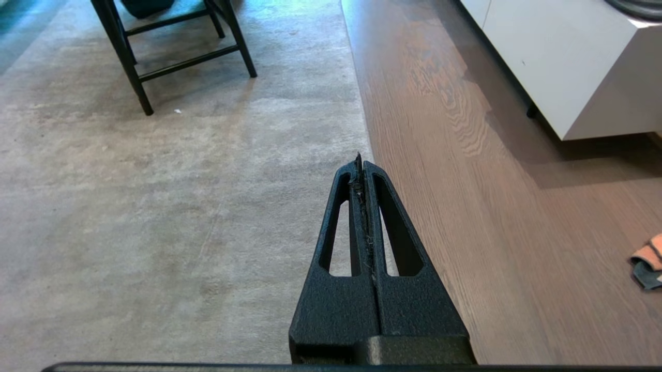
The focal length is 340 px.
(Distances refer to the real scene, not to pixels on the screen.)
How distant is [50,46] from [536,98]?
200.4 centimetres

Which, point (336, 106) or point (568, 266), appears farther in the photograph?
point (336, 106)

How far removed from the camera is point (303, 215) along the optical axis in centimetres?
89.8

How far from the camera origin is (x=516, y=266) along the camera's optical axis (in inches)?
30.87

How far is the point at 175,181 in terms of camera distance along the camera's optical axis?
0.994 meters

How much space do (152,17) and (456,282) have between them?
1.789m

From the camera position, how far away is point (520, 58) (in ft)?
3.293

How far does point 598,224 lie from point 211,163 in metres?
1.077

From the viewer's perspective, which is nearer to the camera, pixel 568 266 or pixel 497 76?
pixel 568 266

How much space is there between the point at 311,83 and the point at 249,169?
0.448 meters

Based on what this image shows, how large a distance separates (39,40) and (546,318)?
225.3 cm

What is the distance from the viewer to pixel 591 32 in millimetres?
725

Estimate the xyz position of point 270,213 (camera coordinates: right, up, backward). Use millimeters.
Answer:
(-163, -59, -906)

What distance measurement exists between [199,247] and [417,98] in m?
0.856

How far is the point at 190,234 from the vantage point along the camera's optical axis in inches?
34.64

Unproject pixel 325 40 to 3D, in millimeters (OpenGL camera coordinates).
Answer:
(-21, 653, -1433)

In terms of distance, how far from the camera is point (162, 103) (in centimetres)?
122.5

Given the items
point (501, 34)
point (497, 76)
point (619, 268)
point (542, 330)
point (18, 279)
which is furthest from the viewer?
point (497, 76)

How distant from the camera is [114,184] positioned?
0.998 meters

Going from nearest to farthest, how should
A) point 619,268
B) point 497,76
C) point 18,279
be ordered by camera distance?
1. point 619,268
2. point 18,279
3. point 497,76

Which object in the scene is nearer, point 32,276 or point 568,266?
point 568,266

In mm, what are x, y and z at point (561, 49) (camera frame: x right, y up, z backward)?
(576, 354, -823)

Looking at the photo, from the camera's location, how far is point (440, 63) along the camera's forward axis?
1.291 m
